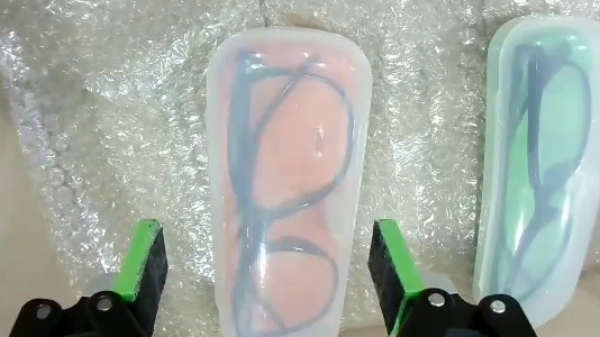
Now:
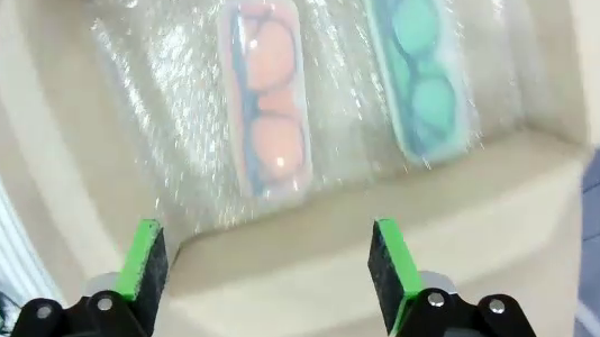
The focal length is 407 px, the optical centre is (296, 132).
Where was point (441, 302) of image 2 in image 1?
on the gripper
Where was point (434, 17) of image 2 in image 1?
[590, 120]
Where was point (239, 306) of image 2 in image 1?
out of view
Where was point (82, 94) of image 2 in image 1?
out of view
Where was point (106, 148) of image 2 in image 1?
[11, 275]
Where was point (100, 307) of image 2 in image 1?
on the gripper
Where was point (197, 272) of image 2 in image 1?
out of view
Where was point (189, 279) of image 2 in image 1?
out of view
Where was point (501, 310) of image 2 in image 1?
on the gripper
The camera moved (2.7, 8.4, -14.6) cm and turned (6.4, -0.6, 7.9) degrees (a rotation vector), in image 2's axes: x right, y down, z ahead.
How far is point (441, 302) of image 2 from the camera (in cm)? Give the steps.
Match in image 1: it moves with the camera, so can't triangulate
Estimated depth ~ 9.9 cm
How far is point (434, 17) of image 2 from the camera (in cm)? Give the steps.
Match in image 1: (590, 120)
Lens distortion: too large to triangulate
Estimated depth ~ 29.8 cm
